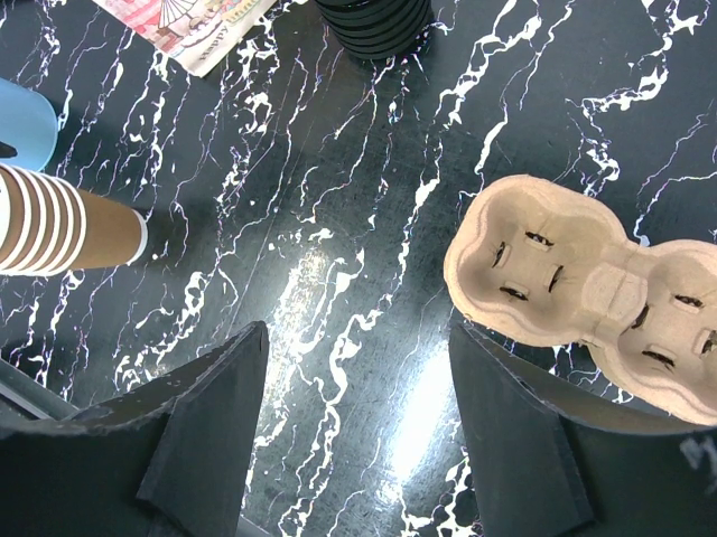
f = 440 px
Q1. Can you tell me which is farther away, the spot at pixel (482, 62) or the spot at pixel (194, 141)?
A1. spot at pixel (194, 141)

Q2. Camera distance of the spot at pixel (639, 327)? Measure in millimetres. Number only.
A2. 308

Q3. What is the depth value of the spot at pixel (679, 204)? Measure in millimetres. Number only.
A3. 335

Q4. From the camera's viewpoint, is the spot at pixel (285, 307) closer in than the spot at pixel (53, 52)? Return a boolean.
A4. true

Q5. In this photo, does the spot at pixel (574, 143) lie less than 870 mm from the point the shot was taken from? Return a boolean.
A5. true

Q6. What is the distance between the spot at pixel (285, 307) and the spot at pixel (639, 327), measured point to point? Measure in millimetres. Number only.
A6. 294

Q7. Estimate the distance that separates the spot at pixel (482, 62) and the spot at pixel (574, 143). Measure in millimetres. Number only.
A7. 106

